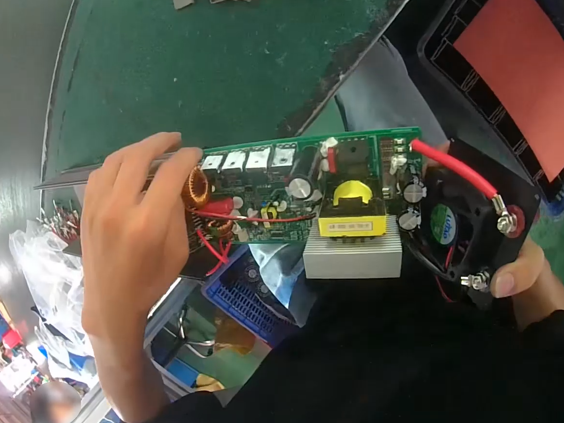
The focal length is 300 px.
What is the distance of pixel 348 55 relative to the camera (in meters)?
0.18

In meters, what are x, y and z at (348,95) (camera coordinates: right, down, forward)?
(0.110, -0.182, 0.442)

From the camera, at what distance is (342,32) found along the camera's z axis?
174mm

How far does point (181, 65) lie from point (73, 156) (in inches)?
8.47

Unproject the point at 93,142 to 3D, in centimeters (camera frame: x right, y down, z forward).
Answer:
(-21.7, -8.0, 28.9)

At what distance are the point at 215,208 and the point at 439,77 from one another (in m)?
0.58

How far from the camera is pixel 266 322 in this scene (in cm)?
112.4

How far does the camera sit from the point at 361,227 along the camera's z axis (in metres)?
0.19

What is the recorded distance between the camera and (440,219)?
7.34 inches

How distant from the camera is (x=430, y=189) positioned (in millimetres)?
197

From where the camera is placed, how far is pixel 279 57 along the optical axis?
0.20 meters

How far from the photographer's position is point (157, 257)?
0.18m

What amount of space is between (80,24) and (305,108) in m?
0.25

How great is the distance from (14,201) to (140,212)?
60.6 centimetres

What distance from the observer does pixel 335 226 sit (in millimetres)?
190

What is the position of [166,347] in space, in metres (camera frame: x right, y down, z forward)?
(-0.741, 0.915, 1.721)
